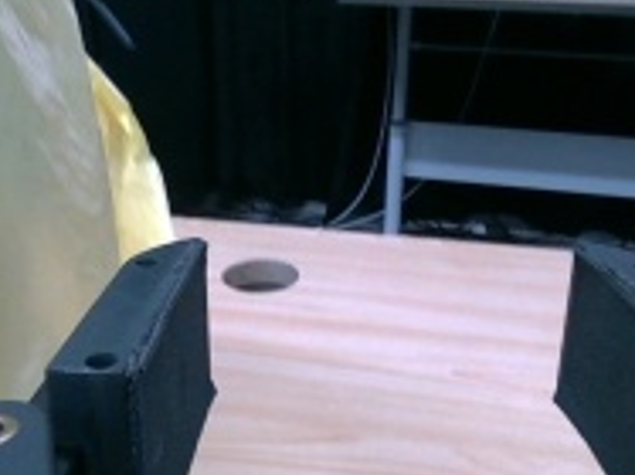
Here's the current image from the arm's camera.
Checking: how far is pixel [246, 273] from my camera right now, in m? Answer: That's 0.491m.
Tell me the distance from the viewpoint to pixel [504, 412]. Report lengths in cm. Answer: I'd estimate 34.8cm.
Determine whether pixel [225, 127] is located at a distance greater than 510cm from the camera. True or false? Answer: false
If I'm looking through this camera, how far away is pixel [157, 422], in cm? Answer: Roughly 7.6cm from the viewpoint.
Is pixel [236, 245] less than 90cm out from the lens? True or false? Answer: true
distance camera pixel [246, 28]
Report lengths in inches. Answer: Its depth is about 82.6in.
